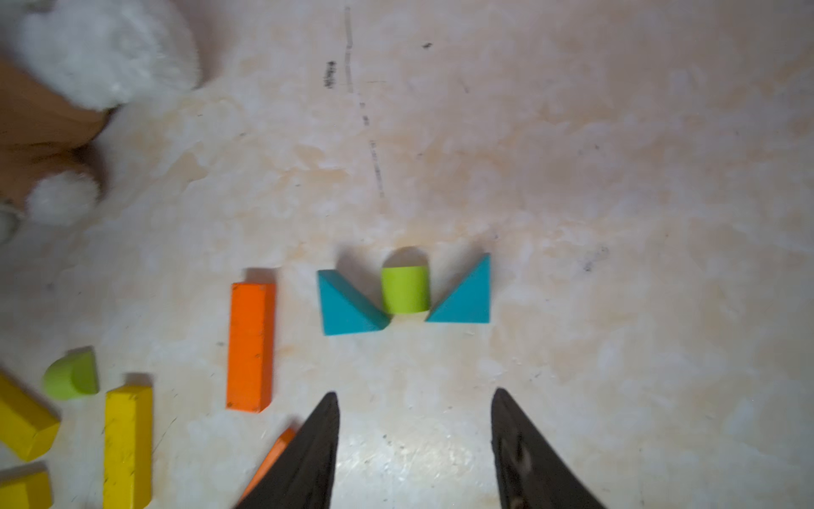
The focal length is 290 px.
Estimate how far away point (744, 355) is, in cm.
18.0
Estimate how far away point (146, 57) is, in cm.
19.3
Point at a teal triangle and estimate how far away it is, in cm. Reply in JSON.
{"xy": [464, 308], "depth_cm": 18.3}
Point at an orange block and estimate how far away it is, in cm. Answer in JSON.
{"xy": [252, 297], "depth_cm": 21.8}
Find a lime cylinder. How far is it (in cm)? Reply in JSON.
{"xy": [405, 281], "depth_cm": 19.5}
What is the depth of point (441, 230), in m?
0.211
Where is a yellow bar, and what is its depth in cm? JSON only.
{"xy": [128, 405], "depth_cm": 23.1}
